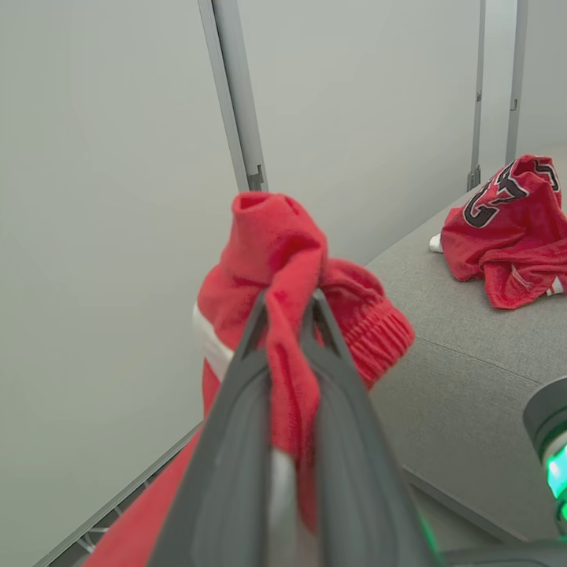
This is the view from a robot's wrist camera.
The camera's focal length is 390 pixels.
From this photo, how wide is the red cloth @ [512, 242] in centimeters? Number only. 14.5
